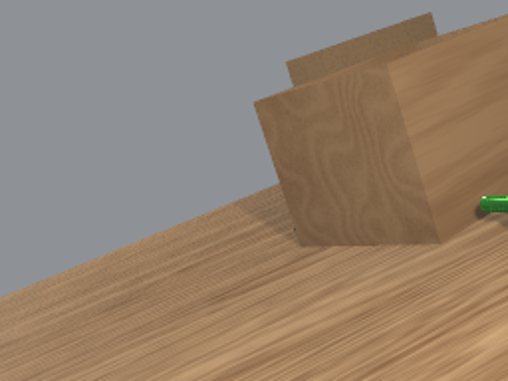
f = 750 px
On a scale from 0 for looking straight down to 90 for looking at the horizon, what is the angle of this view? 82 deg
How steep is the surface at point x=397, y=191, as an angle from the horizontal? 90 deg
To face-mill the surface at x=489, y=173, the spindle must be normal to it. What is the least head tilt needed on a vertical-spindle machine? 90 deg
